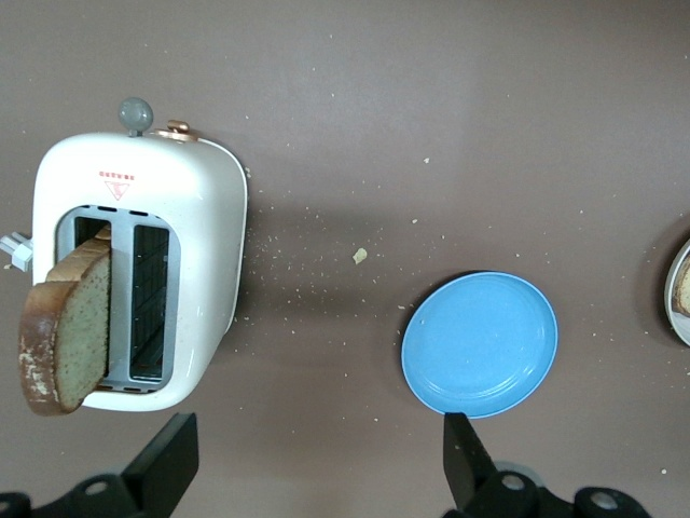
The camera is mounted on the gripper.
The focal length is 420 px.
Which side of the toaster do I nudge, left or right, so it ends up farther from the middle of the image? right
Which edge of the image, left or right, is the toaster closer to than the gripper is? left
